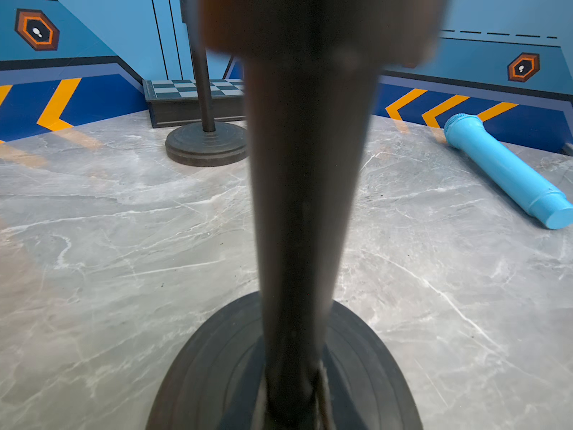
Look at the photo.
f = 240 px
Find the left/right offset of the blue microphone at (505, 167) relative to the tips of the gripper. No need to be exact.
25 cm right
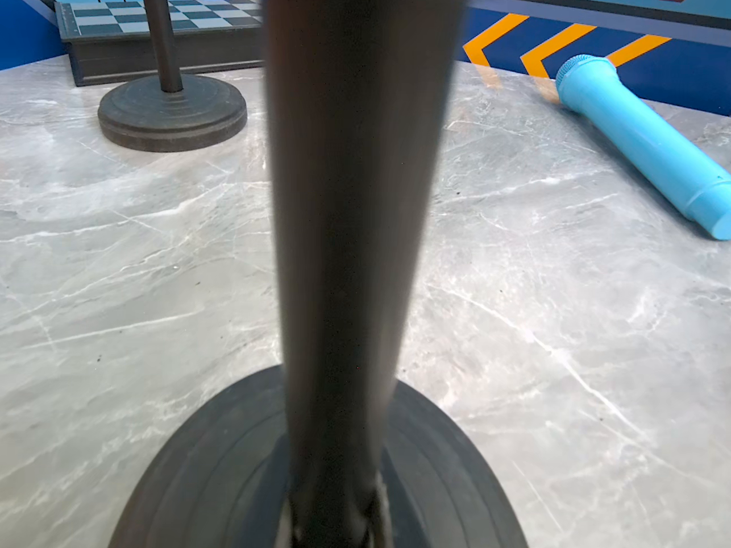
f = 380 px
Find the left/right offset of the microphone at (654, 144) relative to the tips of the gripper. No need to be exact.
24 cm right
